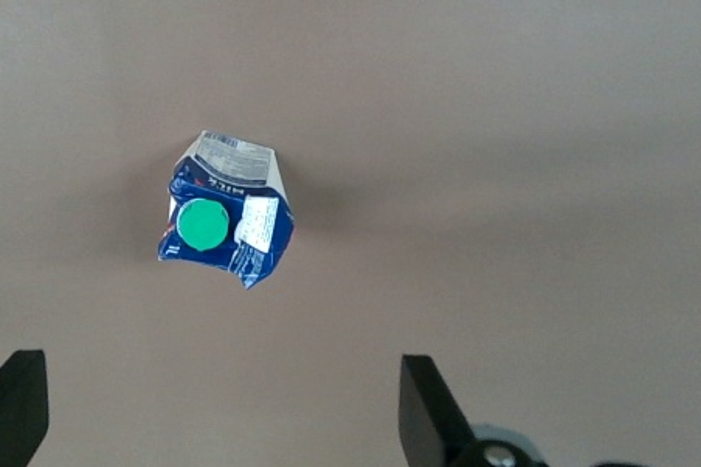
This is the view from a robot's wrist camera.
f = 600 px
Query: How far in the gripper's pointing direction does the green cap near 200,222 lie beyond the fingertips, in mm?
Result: about 224 millimeters
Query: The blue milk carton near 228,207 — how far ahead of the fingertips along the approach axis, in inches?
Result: about 8.9 inches
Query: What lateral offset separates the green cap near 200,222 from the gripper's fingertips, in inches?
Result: left 1.2 inches
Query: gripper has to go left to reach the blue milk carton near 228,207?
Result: yes
